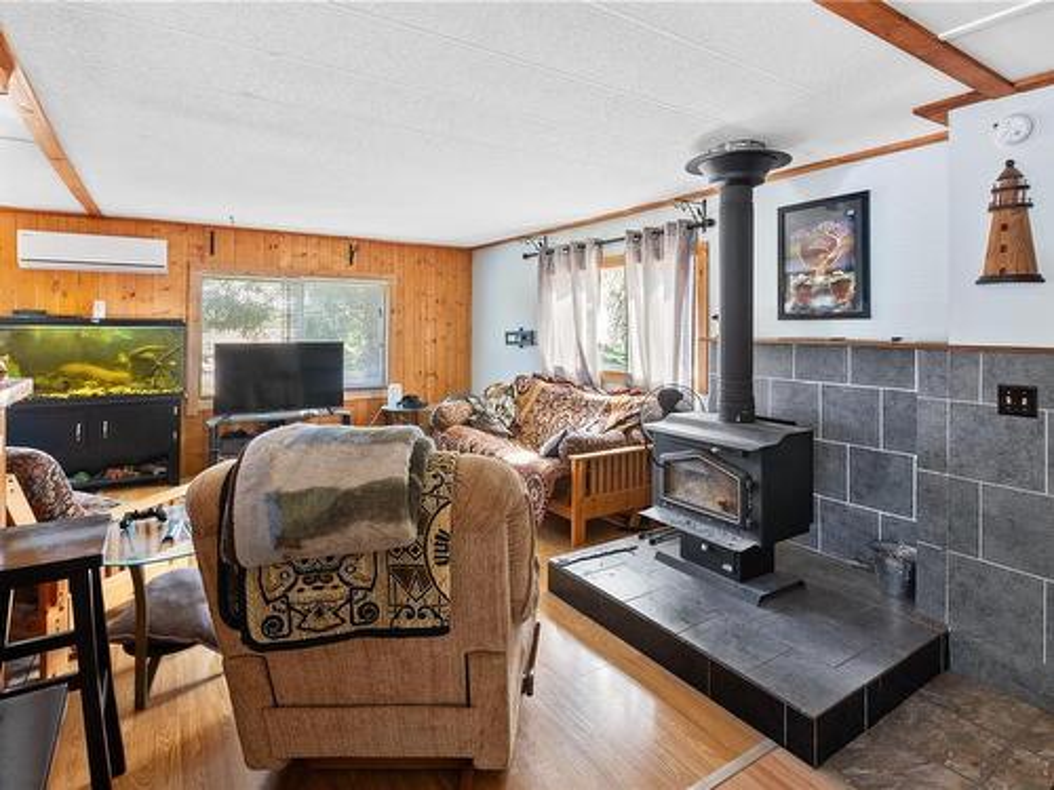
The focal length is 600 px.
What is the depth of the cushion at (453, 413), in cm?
528.5
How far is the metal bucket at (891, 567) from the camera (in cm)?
269.9
